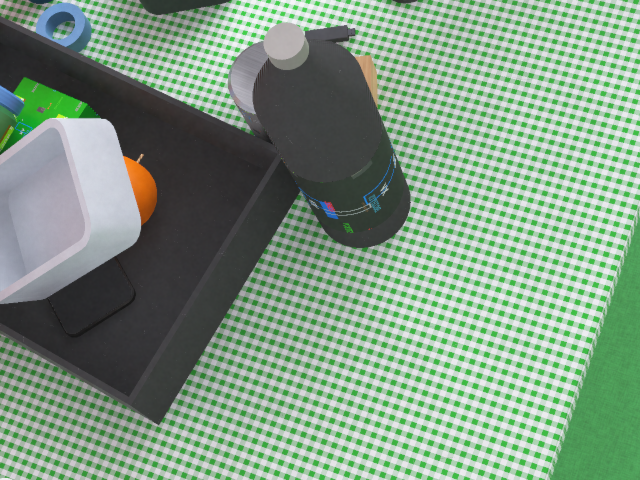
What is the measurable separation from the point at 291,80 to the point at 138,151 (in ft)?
1.202

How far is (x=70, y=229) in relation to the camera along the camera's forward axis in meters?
1.204

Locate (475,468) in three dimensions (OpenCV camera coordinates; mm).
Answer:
(131, 192, 1153)

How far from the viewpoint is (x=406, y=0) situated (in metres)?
1.315

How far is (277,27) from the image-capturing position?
0.980m

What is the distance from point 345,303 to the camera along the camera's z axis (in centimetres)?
122.9

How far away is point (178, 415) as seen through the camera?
122.5cm

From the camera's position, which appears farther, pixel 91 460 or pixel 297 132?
pixel 91 460

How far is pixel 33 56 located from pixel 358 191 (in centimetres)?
43.2

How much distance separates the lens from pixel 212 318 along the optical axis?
122.7 centimetres

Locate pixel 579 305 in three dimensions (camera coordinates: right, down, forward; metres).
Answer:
(0.224, 0.057, 1.182)

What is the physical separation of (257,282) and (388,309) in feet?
0.412

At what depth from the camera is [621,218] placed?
1202mm

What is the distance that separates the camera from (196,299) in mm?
1181

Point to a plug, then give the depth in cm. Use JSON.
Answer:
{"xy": [331, 33], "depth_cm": 132.0}

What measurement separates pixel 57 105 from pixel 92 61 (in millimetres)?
57

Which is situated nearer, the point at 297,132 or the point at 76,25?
the point at 297,132

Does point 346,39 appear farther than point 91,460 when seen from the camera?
Yes
